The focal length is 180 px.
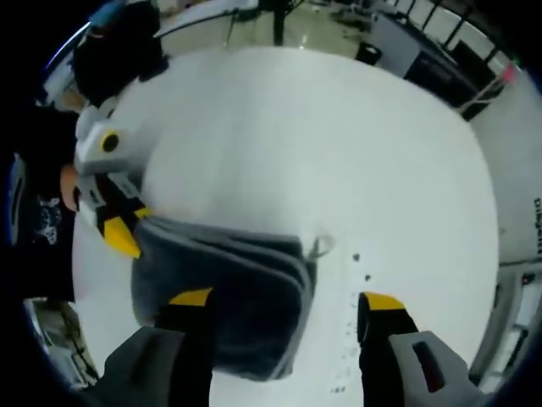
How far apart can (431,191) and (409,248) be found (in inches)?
5.02

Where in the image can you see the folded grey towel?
(224,300)

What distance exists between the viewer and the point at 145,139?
0.24 meters

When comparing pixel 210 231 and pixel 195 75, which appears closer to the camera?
pixel 210 231

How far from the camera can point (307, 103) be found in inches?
10.43

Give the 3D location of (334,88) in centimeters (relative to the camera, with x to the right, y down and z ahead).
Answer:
(10.2, -23.9, 28.0)

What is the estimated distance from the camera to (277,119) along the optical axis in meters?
0.25

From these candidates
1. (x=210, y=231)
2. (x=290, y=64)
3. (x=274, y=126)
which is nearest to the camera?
(x=210, y=231)

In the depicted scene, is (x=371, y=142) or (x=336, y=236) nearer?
(x=336, y=236)

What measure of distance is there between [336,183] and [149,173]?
0.937ft

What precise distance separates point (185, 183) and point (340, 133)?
0.24 metres

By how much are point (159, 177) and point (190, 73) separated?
0.27 metres

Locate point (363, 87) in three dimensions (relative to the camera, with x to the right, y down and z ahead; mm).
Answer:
(177, -267, 290)

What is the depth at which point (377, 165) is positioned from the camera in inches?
9.71

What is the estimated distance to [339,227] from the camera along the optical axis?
22.2 centimetres

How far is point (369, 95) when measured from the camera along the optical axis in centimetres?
28.5

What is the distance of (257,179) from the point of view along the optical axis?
23.1 centimetres

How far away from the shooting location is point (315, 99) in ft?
0.88

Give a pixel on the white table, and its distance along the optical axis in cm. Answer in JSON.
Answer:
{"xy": [339, 153], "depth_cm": 24.6}
